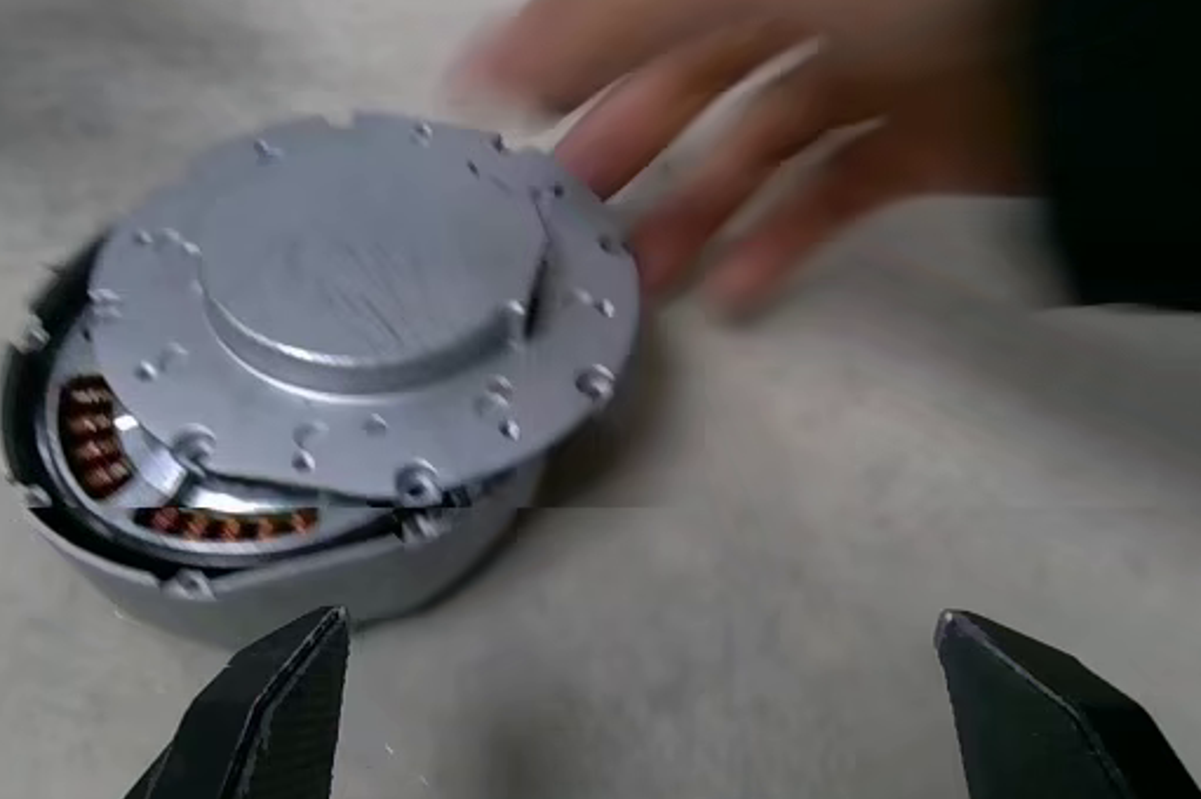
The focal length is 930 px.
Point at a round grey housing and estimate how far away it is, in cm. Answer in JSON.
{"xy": [290, 393], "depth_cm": 13.9}
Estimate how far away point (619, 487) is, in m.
0.171
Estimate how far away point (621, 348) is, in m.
0.151
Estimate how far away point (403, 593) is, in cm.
14.6
